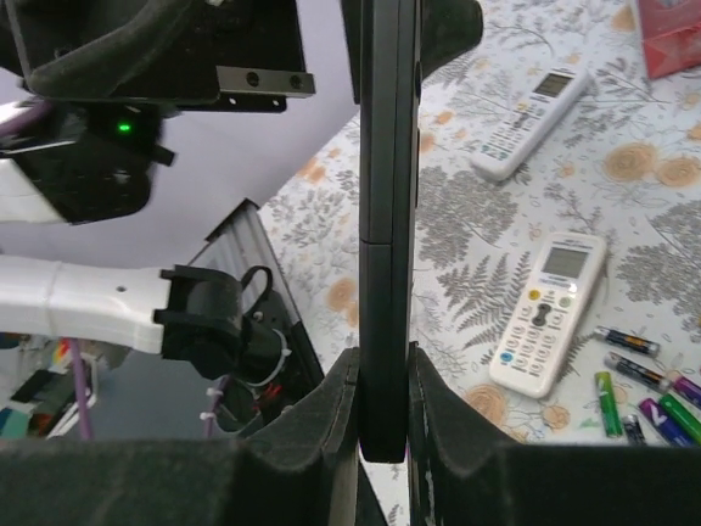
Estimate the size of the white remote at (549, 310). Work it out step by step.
True size ~ 12.9 cm
Edges: (514, 390), (584, 235)
Apparent size = sqrt((584 - 514)**2 + (390 - 235)**2) = 170 px
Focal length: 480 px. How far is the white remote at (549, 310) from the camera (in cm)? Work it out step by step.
Depth = focal length * true size / apparent size = 480 * 12.9 / 170 = 36.4 cm
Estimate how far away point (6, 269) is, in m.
0.373
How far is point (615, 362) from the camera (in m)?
0.324
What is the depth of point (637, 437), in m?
0.296
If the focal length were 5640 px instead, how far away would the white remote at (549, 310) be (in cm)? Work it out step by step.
Depth = focal length * true size / apparent size = 5640 * 12.9 / 170 = 428.0 cm
